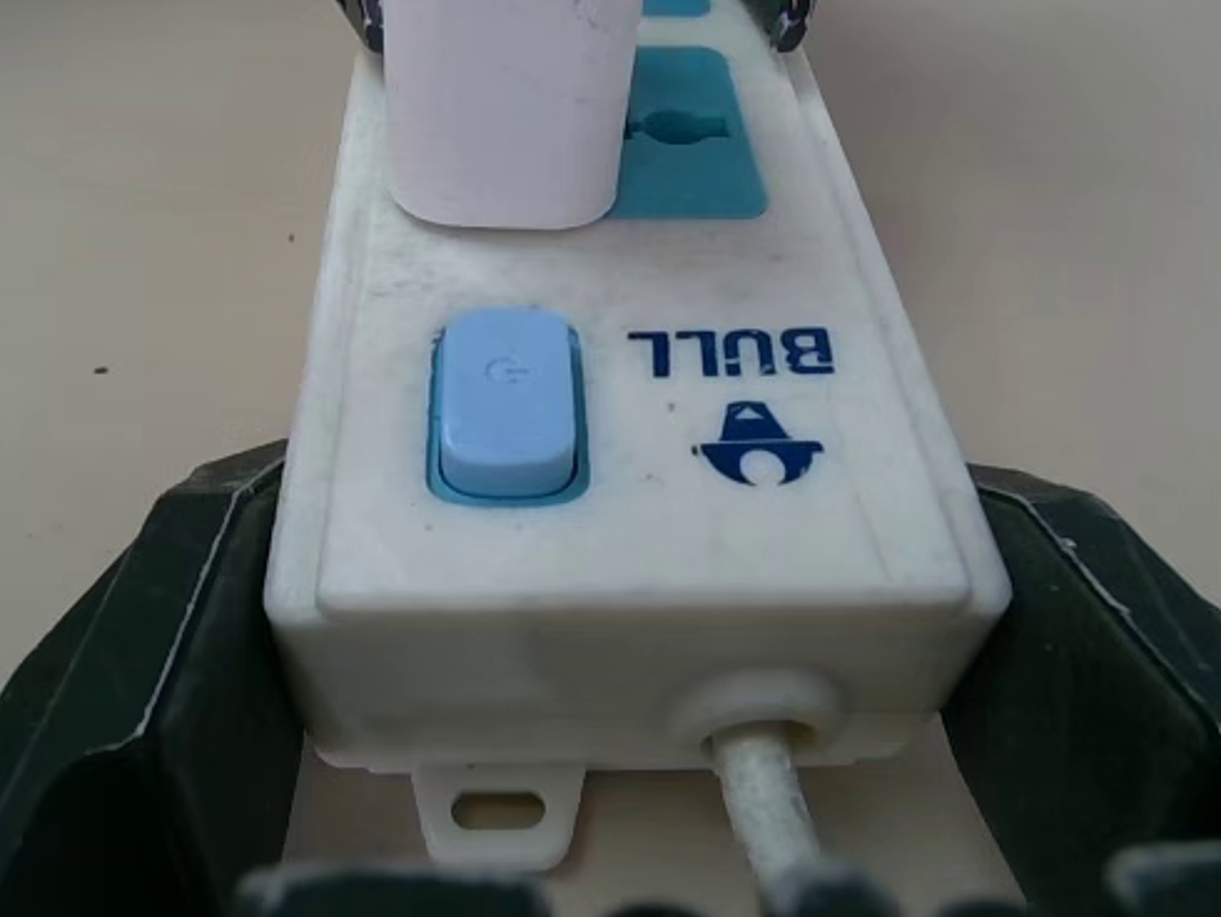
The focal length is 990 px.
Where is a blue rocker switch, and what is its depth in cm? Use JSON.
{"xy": [504, 404], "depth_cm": 7.8}
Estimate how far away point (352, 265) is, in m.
0.093
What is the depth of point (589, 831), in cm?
9.5
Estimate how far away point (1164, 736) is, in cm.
6.0
